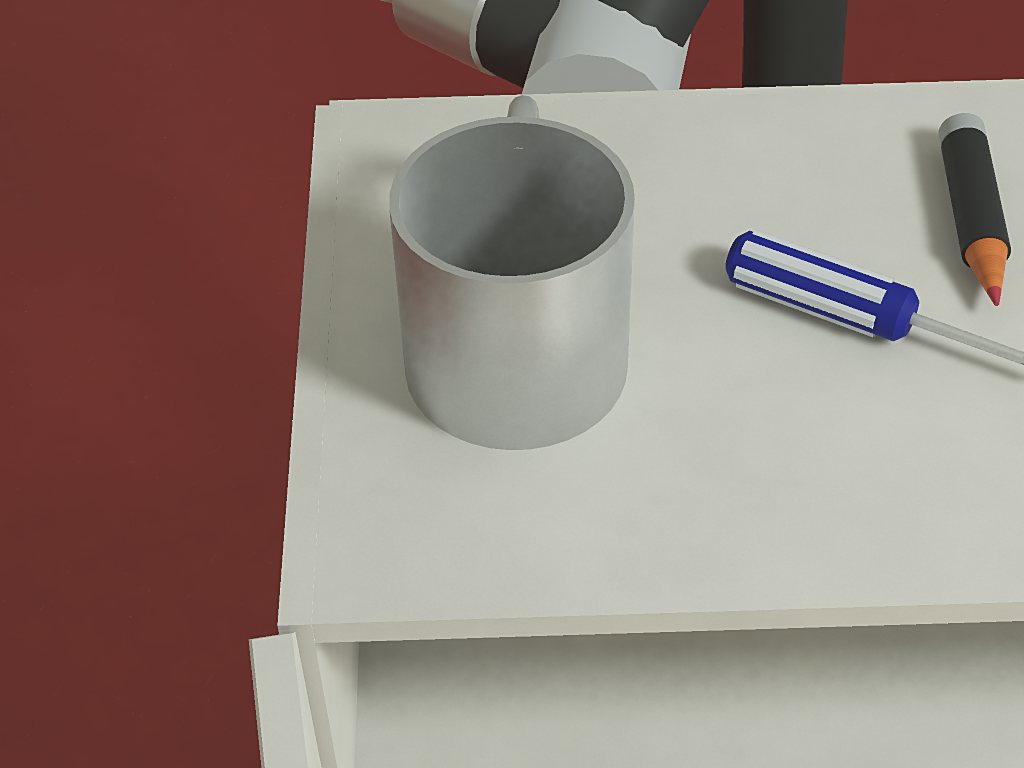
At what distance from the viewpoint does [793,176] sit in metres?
0.674

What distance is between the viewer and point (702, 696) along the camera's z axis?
688 mm

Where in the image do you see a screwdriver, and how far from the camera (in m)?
[838,291], 0.610 m

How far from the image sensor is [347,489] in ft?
1.903

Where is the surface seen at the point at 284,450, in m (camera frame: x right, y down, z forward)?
(-0.308, 0.090, 2.459)

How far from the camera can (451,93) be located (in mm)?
2953

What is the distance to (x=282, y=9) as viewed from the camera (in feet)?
10.209

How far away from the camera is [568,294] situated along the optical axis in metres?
0.541

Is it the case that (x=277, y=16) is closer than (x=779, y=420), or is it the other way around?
(x=779, y=420)

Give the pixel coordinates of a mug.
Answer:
[514, 329]

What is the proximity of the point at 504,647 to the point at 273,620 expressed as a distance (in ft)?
5.282

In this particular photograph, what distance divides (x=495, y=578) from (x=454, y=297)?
8.7 cm

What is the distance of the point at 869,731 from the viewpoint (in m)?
0.676

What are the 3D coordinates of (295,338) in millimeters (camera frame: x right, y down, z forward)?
(-310, -65, 2597)

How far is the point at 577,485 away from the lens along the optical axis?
1.900ft

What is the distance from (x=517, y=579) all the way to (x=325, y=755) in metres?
0.101

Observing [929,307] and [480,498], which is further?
[929,307]

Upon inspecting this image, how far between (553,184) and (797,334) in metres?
0.100

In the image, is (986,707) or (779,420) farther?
(986,707)
